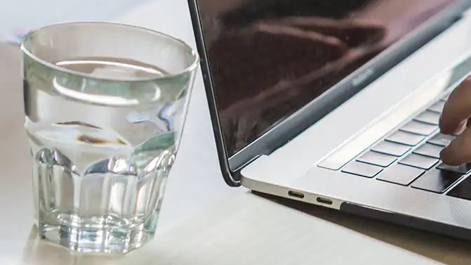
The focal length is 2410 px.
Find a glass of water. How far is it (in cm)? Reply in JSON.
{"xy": [102, 129], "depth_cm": 104.6}
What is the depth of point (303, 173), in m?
1.116
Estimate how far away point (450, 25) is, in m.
1.291
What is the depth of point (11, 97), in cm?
119.8
